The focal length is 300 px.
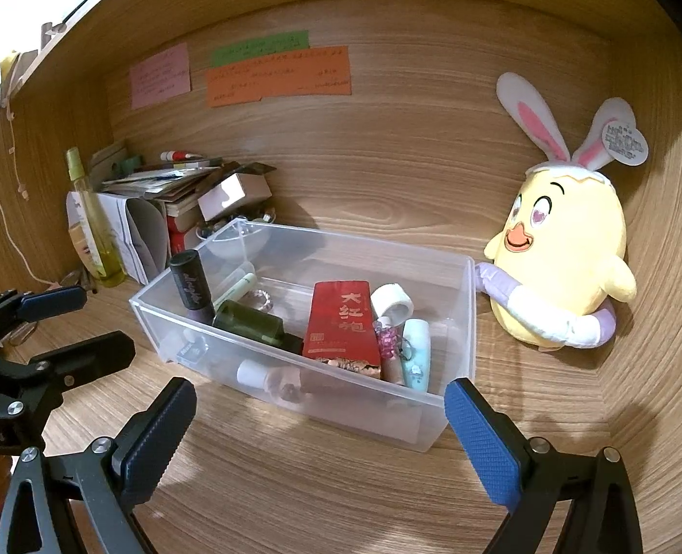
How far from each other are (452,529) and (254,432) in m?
0.159

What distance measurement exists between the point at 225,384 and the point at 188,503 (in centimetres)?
10.9

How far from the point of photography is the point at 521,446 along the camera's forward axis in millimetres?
64

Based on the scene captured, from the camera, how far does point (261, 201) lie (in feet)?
1.307

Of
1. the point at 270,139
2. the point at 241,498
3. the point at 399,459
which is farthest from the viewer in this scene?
the point at 270,139

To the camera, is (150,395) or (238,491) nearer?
(238,491)

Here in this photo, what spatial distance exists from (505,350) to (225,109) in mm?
457

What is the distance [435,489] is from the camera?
0.157 m

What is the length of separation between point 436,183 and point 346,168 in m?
0.113

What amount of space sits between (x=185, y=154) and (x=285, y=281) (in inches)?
10.35

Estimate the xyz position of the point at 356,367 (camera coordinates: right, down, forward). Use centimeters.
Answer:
(1.1, 6.1, 19.5)

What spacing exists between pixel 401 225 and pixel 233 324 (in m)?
0.249

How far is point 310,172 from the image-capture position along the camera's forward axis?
14.89 inches

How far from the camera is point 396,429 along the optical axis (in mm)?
174

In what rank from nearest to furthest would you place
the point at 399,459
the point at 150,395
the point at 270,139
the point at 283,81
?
the point at 399,459 → the point at 150,395 → the point at 283,81 → the point at 270,139

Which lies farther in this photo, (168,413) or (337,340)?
(337,340)

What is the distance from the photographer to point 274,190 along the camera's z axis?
40.6cm

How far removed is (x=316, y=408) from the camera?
7.49 inches

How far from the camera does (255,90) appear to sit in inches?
13.03

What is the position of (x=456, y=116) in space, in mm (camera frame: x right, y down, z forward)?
(132, -183, 288)

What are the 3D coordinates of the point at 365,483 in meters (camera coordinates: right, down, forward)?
(0.019, 0.135, 0.164)

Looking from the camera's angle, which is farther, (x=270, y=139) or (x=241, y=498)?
(x=270, y=139)

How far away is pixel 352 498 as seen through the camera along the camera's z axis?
0.155 meters
